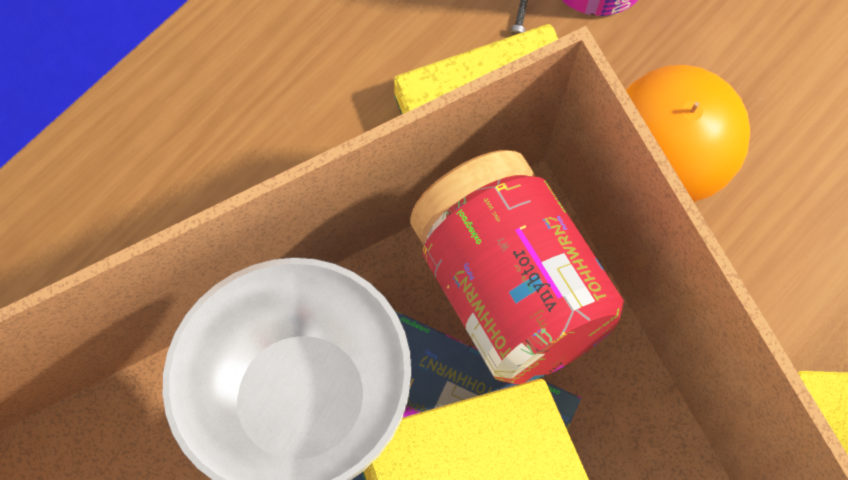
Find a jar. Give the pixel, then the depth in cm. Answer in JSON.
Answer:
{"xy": [514, 267], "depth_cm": 53.5}

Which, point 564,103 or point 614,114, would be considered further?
point 564,103

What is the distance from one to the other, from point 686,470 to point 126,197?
0.363 m

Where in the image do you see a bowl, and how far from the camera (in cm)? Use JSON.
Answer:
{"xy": [287, 374], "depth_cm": 56.7}

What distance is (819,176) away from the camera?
0.712 meters

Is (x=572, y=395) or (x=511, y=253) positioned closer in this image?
(x=511, y=253)

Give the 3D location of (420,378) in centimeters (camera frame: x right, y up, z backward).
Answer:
(-0.2, -7.1, -60.1)

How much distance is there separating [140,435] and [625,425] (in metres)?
0.274

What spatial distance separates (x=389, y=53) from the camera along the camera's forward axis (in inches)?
28.82

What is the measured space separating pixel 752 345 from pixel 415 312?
0.218m

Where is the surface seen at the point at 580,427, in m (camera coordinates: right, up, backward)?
(0.089, -0.106, -0.668)

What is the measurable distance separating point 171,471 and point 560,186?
27.9cm

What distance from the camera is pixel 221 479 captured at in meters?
0.511

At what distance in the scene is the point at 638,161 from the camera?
1.823 feet

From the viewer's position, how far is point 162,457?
26.06 inches

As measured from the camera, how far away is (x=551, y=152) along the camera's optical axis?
68.9cm

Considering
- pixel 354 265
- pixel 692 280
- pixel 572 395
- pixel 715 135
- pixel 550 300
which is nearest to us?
pixel 550 300

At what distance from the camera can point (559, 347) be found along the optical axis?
1.786 ft

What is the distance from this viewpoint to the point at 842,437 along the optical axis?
0.639m
